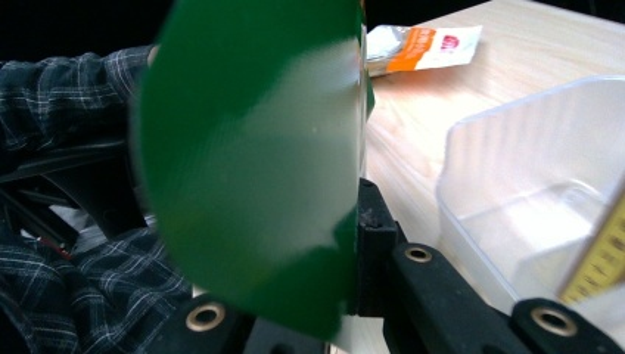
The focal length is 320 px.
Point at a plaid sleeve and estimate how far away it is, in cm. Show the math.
Location: (65, 95)
Endpoints: (71, 57), (80, 135)
Apparent size = √((80 − 71)² + (135 − 57)²) = 79 px
Real size ≈ 8.7 cm
Distance from the camera = focal length × real size ÷ apparent size = 320 × 8.7 ÷ 79 = 35.2 cm
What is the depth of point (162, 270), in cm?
34.4
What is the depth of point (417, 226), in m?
0.268
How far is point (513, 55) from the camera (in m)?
0.433
